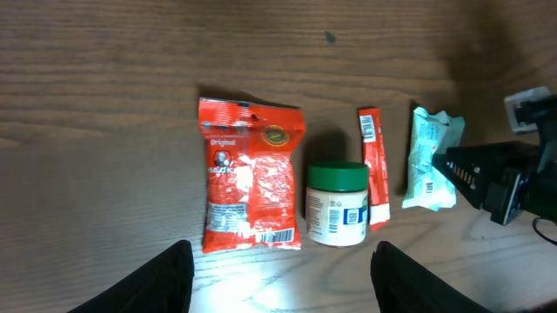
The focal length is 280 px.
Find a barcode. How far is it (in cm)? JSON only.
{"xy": [283, 236], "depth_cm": 31.2}
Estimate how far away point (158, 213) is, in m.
0.30
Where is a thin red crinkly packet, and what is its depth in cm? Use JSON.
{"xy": [252, 131], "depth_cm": 29.3}
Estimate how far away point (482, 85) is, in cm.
40.0
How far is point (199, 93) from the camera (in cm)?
30.0
